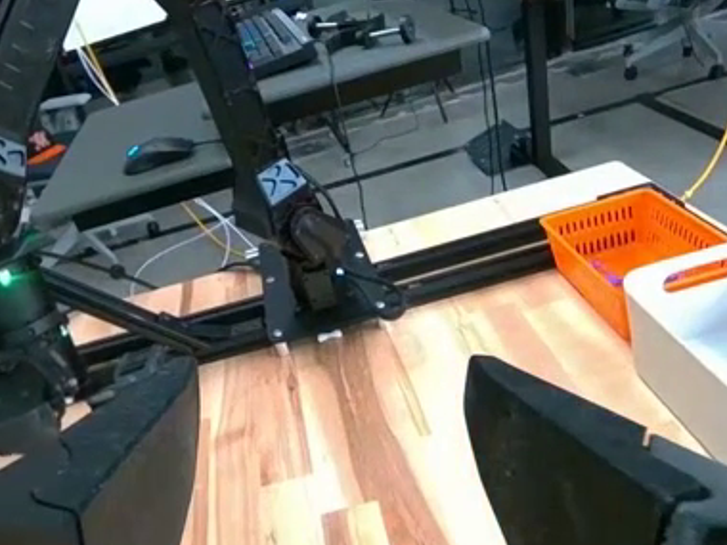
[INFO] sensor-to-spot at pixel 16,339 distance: 43.2 cm
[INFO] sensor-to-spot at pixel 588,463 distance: 7.4 cm
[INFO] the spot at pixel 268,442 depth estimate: 52.7 cm
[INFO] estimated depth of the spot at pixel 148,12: 271.8 cm
